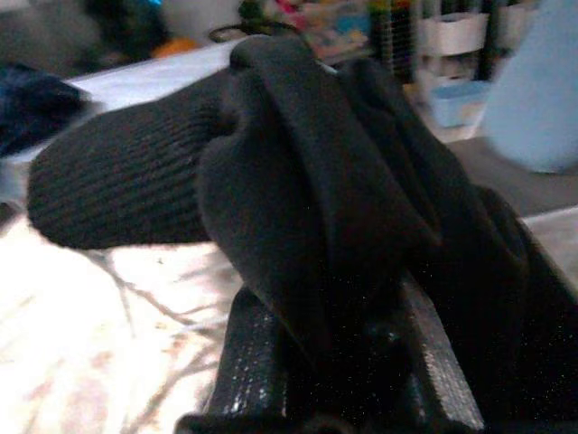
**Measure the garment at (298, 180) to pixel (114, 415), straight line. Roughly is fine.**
~107 centimeters.

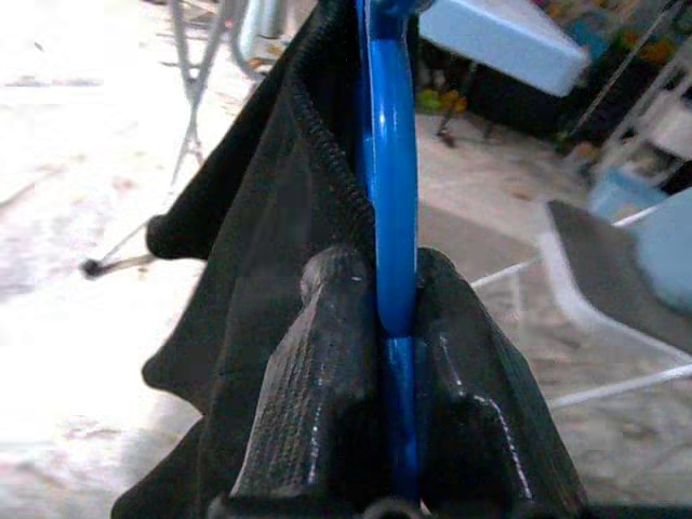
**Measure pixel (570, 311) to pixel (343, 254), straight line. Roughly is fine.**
~75 centimeters.

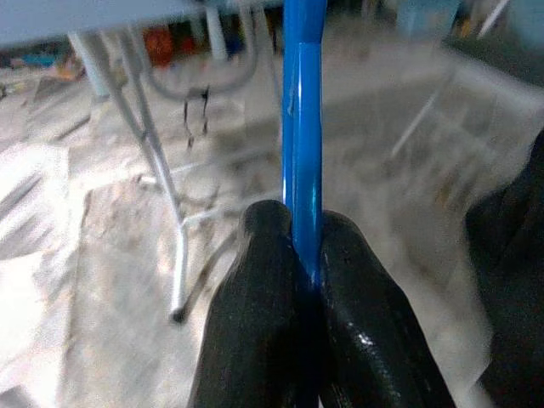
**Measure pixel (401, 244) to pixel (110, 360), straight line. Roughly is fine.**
~77 centimeters.

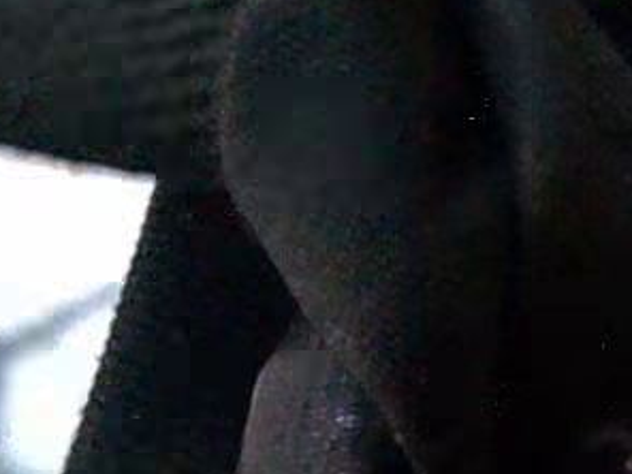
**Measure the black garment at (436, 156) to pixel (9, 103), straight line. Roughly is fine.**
~3 centimeters.

